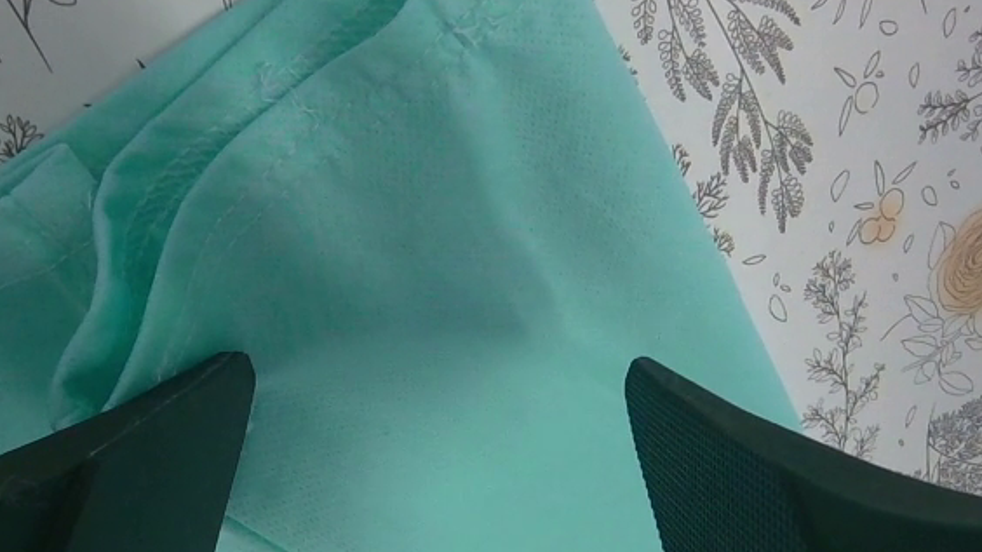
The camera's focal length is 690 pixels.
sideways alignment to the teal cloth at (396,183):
0.3 inches left
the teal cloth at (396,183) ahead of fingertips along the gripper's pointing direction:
1.2 inches
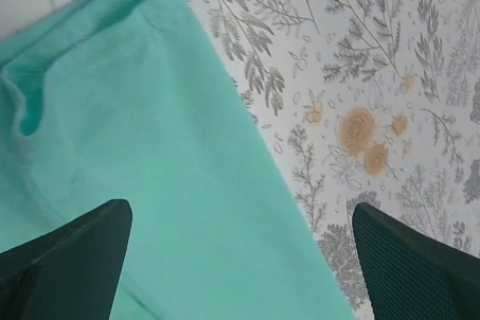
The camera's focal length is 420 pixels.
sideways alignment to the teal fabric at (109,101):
2.8 inches left
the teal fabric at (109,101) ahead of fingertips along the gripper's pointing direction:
3.5 inches
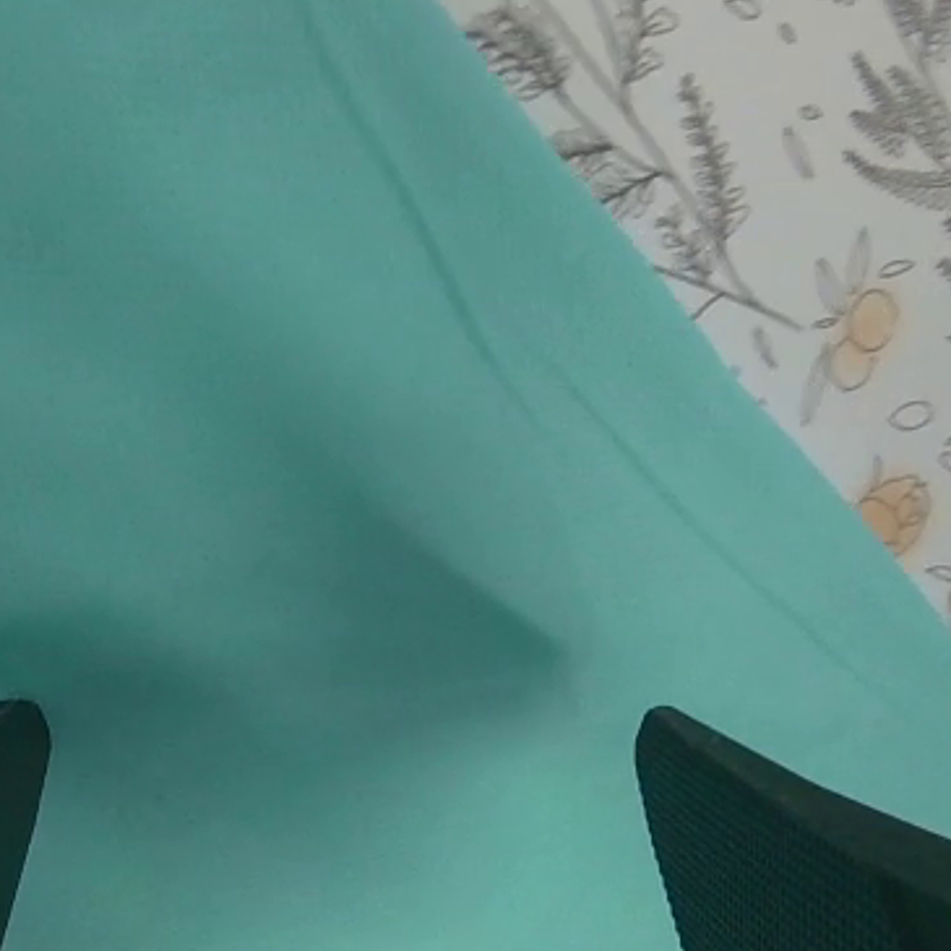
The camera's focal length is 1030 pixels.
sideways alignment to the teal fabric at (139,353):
1.0 inches left
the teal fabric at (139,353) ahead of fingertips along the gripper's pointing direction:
1.3 inches
